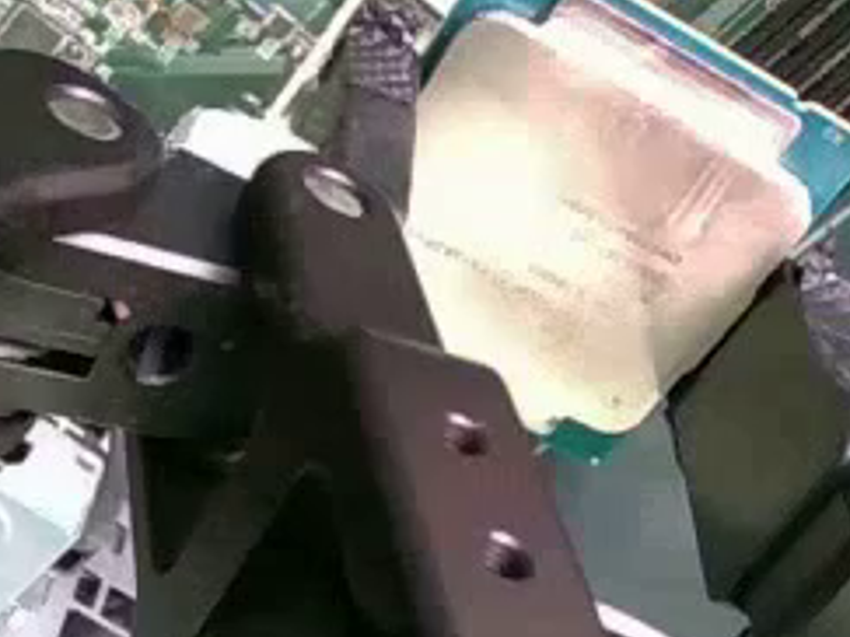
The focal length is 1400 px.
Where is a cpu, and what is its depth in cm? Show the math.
Position in the image: (613, 201)
Edges: (412, 106), (744, 308)
Span in the image = √((744 − 412)² + (308 − 106)²) = 389 px
True span ≈ 4.2 cm
Distance from the camera = focal length × true span ÷ span in the image = 1400 × 4.2 ÷ 389 = 15.1 cm
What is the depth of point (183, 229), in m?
0.107
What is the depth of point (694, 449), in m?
0.152
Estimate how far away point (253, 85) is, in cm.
32.8
